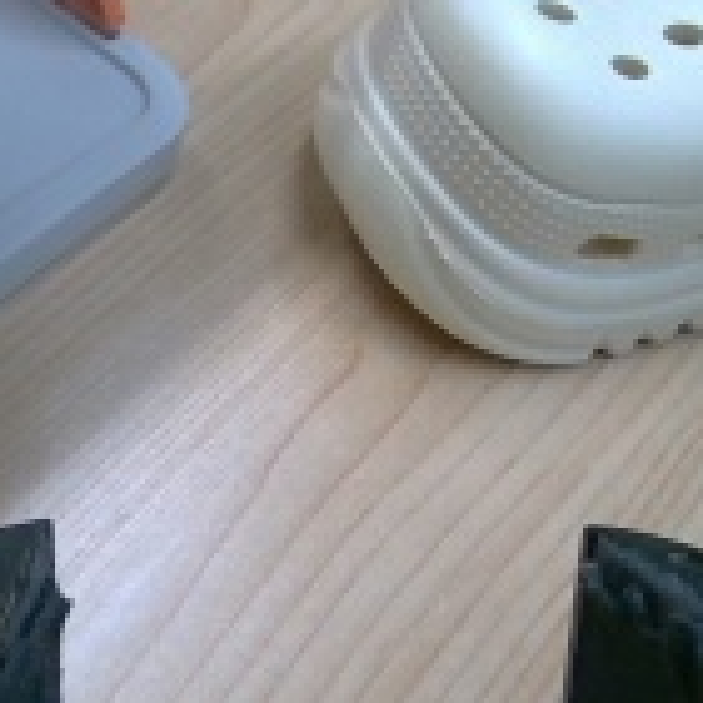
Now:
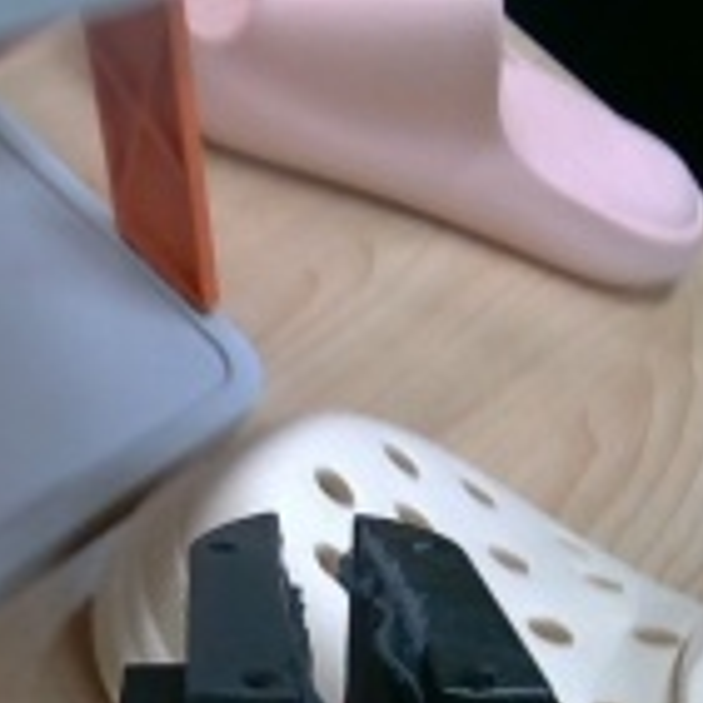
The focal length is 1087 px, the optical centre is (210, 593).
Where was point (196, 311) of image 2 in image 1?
[99, 34]
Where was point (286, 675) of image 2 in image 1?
on the gripper
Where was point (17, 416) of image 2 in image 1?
out of view
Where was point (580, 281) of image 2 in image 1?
out of view
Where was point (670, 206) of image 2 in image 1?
out of view
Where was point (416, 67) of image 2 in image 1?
out of view
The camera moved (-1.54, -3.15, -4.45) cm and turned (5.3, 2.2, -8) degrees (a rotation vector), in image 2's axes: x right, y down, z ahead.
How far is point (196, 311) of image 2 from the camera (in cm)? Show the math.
Match in image 1: (99, 34)
Lens distortion: small
With the camera's turn undone = (99, 34) rotated by (-5.3, -2.2, 8) degrees = (131, 142)
Disparity in y = 142 - 311 = -169 px
Pixels from centre = 142 - 593 = -451 px
Depth = (focal length * move down - pixels from centre * move ahead) / disparity = (1087 * (-3.15) - (-451) * (-4.45)) / (-169) = (-3424.05 - 2006.95) / (-169) = -5431 / (-169) = 32.1 cm
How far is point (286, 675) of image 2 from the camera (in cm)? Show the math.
Match in image 1: it moves with the camera, so can't triangulate
Depth by eye ~ 7.9 cm
